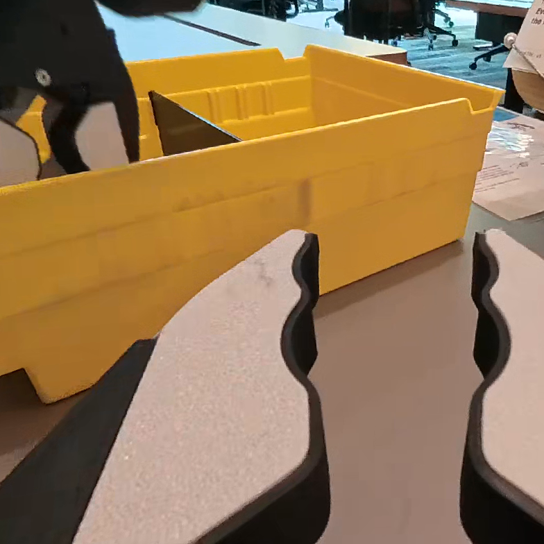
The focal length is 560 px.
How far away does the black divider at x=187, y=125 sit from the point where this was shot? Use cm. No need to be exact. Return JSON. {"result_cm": 38}
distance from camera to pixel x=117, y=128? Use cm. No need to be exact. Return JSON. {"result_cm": 29}
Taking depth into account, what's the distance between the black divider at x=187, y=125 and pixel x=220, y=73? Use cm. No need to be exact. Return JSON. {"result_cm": 8}
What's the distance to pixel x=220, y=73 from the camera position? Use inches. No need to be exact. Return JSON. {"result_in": 18}
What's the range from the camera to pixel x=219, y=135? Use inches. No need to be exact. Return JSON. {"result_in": 14}
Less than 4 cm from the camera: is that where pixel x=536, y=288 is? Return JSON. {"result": false}
